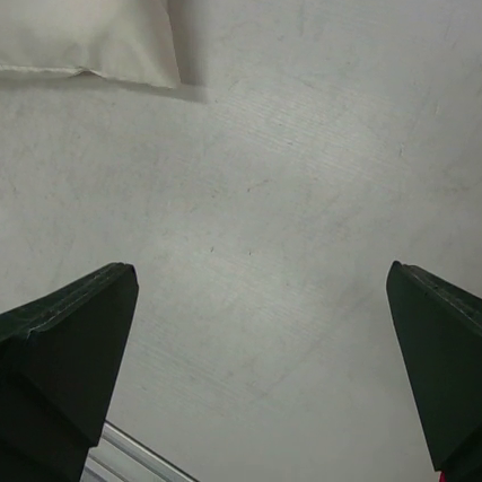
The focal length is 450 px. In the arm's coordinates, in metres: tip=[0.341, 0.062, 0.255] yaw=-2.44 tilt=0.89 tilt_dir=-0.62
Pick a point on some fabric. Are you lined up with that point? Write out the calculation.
Fabric: at (46, 8)
Where the gripper would land, going straight down: (342, 226)
Error right in the picture ≈ -0.272 m
Error up in the picture ≈ 0.204 m
Picture right, in the arm's axes = (cos(yaw), sin(yaw)) = (cos(-2.44), sin(-2.44)) = (-0.764, -0.645)
Picture up, in the arm's axes = (-sin(yaw), cos(yaw)) = (0.645, -0.764)
Move = error right × picture right + error up × picture up = -0.272 × (-0.764, -0.645) + 0.204 × (0.645, -0.764) = (0.339, 0.020) m
Target = tip + move = (0.341, 0.062) + (0.339, 0.020) = (0.680, 0.082) m
Distance to move = √(0.339² + 0.020²) = 0.340 m
Lined up (within 0.02 m)? 0.340 ≥ 0.02, so no
